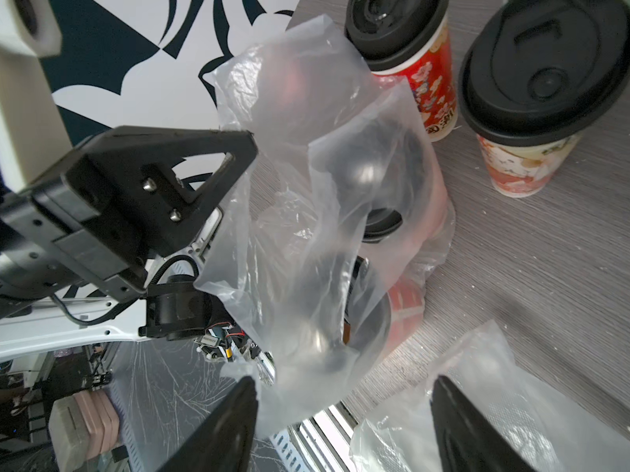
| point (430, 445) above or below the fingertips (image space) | Below |
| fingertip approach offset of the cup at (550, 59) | 0.106 metres |
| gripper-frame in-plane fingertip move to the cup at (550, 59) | Right by 0.108 metres and up by 0.104 metres |
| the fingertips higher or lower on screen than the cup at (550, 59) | Lower |
